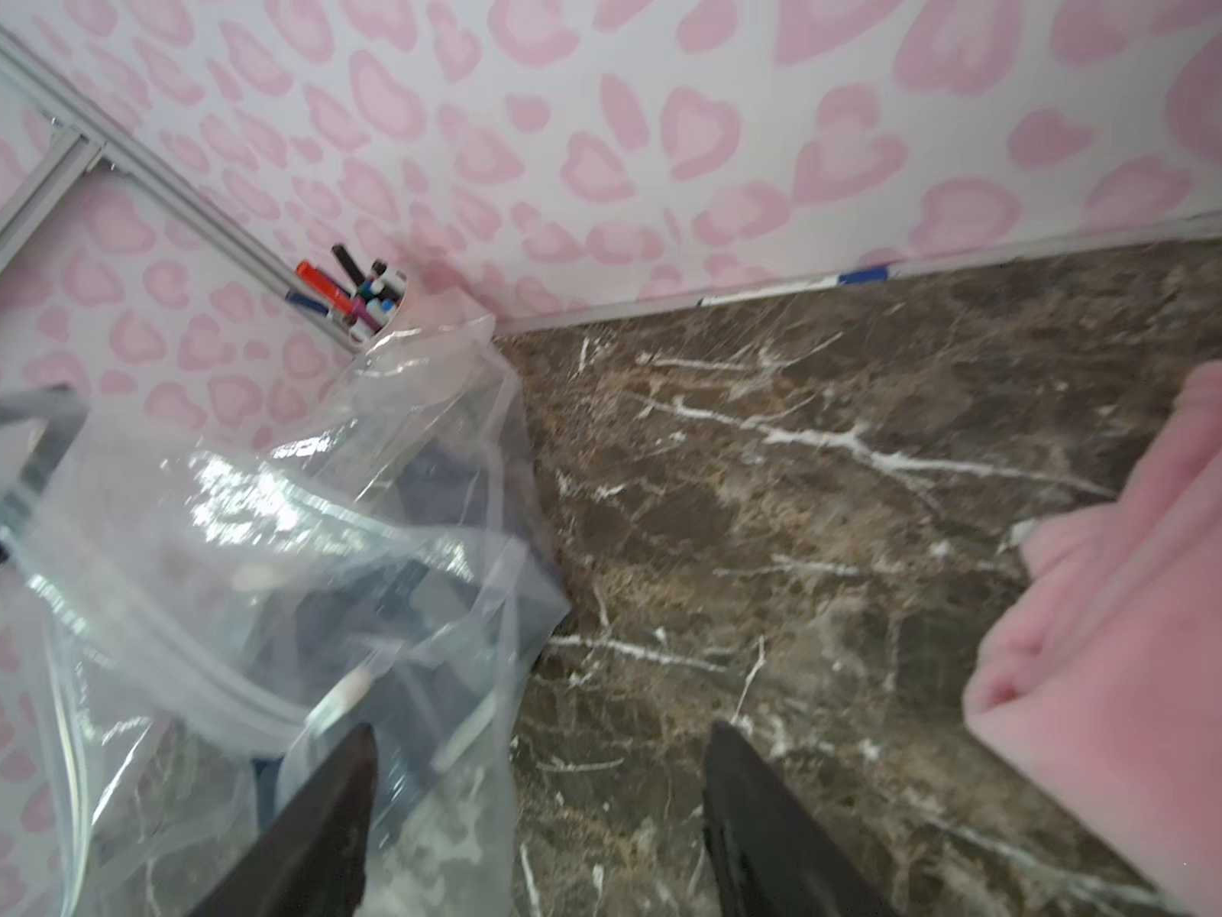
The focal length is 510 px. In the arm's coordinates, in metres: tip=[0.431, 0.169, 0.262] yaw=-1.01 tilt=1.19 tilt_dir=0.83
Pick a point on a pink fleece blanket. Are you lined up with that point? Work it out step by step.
Pink fleece blanket: at (1142, 635)
Spot straight below the gripper: (809, 834)
Offset right in the image ≈ 0.140 m
Offset up in the image ≈ 0.049 m
Image right, in the arm's axes = (cos(yaw), sin(yaw)) = (cos(-1.01), sin(-1.01)) = (0.532, -0.847)
Image up, in the arm's axes = (-sin(yaw), cos(yaw)) = (0.847, 0.532)
Move = offset right · image right + offset up · image up = 0.140 · (0.532, -0.847) + 0.049 · (0.847, 0.532) = (0.116, -0.093) m
Goal = tip + move = (0.431, 0.169) + (0.116, -0.093) = (0.547, 0.076) m
Distance to move = √(0.116² + (-0.093)²) = 0.149 m
Lined up (within 0.02 m)? 0.149 ≥ 0.02, so no
